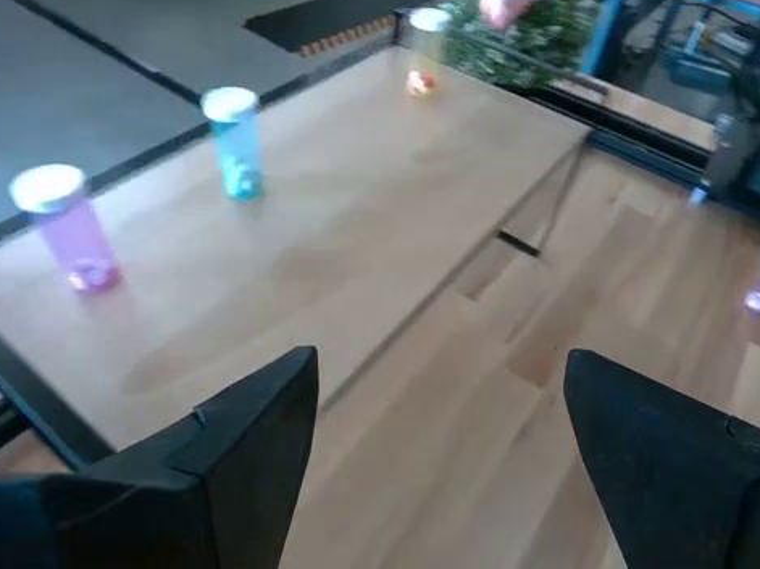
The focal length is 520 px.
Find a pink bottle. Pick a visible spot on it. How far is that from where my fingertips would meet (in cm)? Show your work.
Where the fingertips would meet: at (453, 374), depth ~ 11.0 cm
Pink bottle: at (49, 187), depth ~ 22.2 cm
Ahead = object depth - fingertip depth = 22.2 - 11.0 = 11.2 cm
Right of the fingertips ~ -16.3 cm
Down from the fingertips ~ -6.0 cm
Straight-line distance = sqrt(ahead**2 + right**2 + down**2) = sqrt(11.2**2 + (-16.3)**2 + (-6.0)**2) = 20.7 cm
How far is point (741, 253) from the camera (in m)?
0.562
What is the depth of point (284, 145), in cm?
36.2
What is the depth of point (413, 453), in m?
0.375
